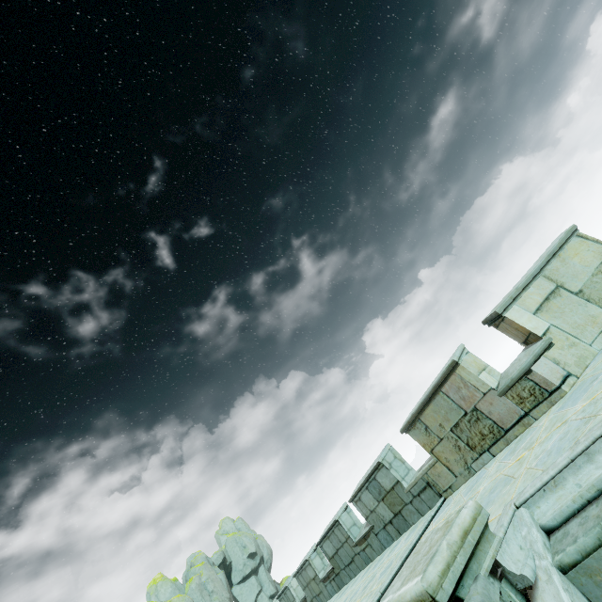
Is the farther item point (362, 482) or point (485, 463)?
point (362, 482)

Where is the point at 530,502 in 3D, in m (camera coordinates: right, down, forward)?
(1.97, 1.73, 2.59)

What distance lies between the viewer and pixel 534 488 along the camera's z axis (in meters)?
2.56

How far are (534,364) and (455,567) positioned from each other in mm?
3708

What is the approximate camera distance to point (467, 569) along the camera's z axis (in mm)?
2188

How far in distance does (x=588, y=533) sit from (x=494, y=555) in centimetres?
65

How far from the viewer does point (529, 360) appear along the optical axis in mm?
4680

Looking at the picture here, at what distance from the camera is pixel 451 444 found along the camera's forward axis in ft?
19.4

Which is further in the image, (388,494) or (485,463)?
(388,494)

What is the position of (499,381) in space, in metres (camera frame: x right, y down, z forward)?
(3.48, 1.41, 5.29)

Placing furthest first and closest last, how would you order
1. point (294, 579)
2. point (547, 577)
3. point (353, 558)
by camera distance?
point (294, 579)
point (353, 558)
point (547, 577)

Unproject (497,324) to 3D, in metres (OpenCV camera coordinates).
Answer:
(3.63, 0.43, 5.57)

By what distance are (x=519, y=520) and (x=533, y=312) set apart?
371cm

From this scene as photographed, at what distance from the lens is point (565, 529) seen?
7.64 feet

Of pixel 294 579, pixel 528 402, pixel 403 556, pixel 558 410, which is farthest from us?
pixel 294 579

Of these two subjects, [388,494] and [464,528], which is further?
[388,494]

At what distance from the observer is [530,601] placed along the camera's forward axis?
2.12m

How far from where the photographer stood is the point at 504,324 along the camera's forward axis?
17.7ft

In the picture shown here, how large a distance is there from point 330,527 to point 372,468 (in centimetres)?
381

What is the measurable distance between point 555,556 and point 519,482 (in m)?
1.30

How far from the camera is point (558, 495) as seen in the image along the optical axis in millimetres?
2459

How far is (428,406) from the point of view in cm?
612

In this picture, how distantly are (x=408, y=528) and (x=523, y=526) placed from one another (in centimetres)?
599
